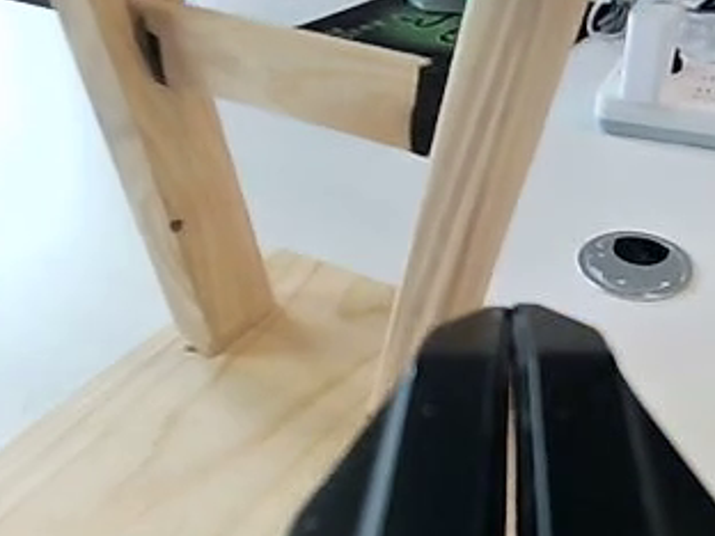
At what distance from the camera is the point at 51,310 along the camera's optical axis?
35.8 cm

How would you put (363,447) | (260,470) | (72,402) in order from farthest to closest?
1. (72,402)
2. (260,470)
3. (363,447)

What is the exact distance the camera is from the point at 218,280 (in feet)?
0.939

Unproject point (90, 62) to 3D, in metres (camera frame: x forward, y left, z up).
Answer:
(0.243, 0.081, 0.064)

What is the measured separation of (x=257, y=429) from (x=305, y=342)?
5.0cm

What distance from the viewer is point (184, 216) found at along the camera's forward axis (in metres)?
0.268

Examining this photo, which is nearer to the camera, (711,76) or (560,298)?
(560,298)

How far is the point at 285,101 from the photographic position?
0.724 ft

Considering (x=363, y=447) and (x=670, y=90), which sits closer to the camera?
(x=363, y=447)

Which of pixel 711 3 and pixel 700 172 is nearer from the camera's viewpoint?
pixel 700 172

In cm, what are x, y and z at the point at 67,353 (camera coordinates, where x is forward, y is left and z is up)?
(33.0, 12.2, -3.8)

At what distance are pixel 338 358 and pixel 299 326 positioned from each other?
0.095 feet

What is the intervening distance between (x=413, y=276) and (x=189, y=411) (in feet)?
0.442

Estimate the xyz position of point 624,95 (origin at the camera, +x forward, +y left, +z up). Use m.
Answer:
(0.442, -0.176, 0.116)

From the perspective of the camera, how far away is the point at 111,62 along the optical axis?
0.780 feet

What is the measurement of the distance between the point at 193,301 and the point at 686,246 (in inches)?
9.47

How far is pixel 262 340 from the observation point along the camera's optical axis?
30.1 centimetres

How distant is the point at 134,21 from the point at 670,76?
1.221ft

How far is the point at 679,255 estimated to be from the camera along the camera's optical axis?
33.1 cm

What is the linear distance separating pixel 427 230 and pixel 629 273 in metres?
0.198

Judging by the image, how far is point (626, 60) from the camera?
437 millimetres

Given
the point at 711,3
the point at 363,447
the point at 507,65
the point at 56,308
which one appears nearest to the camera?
the point at 363,447

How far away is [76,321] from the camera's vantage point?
348mm
